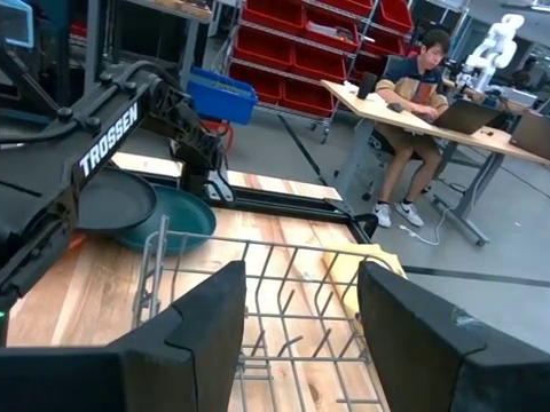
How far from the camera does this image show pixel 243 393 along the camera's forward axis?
431 mm

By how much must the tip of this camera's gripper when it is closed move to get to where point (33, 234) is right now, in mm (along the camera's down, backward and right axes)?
(-2, -119, -160)

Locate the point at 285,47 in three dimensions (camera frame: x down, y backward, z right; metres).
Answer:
(-1.482, -3.463, 0.101)

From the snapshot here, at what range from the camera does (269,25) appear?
10.768 feet

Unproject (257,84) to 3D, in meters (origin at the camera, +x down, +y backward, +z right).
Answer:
(-1.167, -3.544, -0.171)

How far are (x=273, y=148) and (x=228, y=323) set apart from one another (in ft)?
11.032

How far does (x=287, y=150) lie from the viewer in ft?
11.347

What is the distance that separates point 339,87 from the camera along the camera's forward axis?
2.658m

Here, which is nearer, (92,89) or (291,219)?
(92,89)

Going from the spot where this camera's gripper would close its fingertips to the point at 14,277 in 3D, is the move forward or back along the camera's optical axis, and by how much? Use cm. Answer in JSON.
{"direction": "forward", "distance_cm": 10.1}

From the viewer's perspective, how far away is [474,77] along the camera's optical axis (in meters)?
3.234

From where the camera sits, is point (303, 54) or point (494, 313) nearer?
point (494, 313)

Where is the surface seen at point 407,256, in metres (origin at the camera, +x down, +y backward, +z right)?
(0.344, -2.510, 0.891)

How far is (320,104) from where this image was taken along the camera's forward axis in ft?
12.756

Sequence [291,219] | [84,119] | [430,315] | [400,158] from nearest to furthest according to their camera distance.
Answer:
[430,315] < [84,119] < [291,219] < [400,158]

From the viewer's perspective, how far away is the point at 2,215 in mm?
217

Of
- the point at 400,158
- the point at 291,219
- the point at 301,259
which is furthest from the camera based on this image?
the point at 400,158

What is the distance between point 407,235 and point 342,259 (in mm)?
2233

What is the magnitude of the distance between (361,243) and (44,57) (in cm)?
239.4

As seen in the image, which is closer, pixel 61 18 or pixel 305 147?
pixel 61 18

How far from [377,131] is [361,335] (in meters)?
2.397

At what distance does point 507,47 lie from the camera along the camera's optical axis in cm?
298.8

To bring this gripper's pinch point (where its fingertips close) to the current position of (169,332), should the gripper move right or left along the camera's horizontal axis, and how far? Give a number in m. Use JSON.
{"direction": "left", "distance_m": 0.026}

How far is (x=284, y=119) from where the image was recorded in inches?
164.89

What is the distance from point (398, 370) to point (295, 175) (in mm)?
2983

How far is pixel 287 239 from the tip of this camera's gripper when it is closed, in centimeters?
63.5

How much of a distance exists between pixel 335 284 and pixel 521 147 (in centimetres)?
277.8
